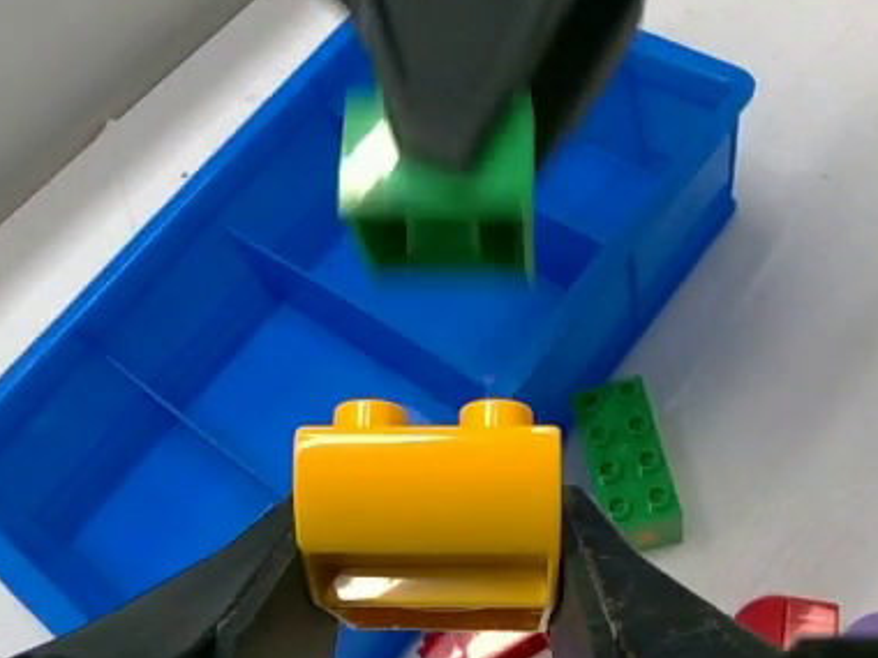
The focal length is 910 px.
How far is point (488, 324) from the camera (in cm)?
44.9
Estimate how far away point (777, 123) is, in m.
0.474
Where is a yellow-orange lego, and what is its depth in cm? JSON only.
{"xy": [426, 518], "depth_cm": 10.7}
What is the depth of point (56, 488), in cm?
42.7
